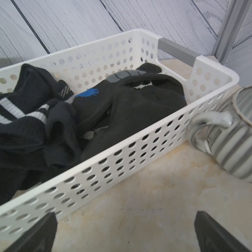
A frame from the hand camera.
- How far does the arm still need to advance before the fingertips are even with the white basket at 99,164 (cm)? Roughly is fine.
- 3 cm forward.
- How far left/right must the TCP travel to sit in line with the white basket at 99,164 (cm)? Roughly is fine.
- About 2 cm left, I think.
